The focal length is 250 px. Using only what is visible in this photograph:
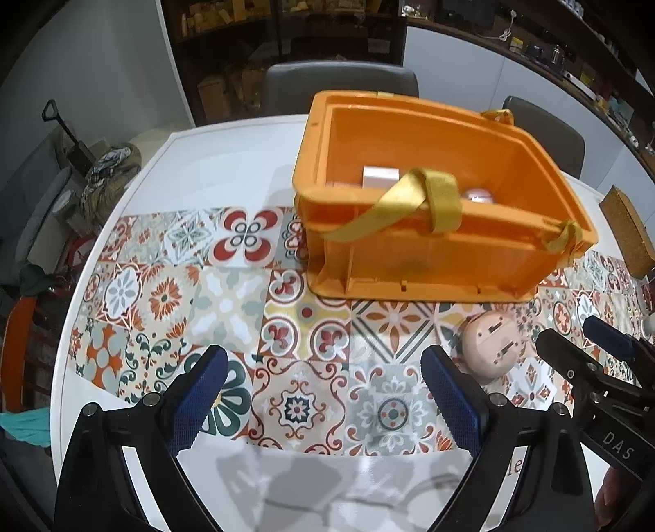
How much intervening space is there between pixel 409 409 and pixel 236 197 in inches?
13.99

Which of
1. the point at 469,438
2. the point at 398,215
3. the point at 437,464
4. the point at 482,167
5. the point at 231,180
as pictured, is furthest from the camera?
the point at 231,180

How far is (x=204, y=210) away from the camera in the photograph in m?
0.339

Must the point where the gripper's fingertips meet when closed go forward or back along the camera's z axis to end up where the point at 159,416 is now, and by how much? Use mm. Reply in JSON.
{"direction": "back", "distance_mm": 69}

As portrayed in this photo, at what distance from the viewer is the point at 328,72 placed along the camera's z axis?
432 mm

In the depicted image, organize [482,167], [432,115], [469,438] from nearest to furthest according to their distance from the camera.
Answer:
[469,438] < [432,115] < [482,167]

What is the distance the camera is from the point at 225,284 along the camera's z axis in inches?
10.92

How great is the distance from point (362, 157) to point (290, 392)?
28.4 cm

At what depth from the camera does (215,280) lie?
280 millimetres

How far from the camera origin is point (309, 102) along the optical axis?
1.576 feet

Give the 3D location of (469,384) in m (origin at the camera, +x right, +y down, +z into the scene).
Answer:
(0.055, 0.040, 0.077)

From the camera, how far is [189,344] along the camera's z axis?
9.57 inches

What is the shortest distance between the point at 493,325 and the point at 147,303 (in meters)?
0.404

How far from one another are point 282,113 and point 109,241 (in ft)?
1.510

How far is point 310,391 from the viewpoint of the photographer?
22.2 cm

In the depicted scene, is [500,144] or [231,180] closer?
[500,144]

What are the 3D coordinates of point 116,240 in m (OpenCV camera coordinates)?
(-0.360, -0.065, 0.322)

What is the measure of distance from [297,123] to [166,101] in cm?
120.1

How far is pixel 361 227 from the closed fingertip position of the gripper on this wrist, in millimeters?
73

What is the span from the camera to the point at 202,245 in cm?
30.6

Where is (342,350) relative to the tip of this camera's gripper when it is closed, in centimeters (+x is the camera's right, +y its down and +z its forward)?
(1.8, 3.6, 11.0)

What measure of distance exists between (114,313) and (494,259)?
0.460m

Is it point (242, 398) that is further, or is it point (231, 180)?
point (231, 180)

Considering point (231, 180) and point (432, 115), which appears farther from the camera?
point (231, 180)

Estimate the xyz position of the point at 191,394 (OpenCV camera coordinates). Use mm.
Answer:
(-48, 42, 75)

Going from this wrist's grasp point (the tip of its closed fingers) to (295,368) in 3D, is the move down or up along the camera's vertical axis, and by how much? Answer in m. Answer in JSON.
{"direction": "down", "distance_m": 0.053}

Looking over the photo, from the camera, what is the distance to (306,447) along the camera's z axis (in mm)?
195
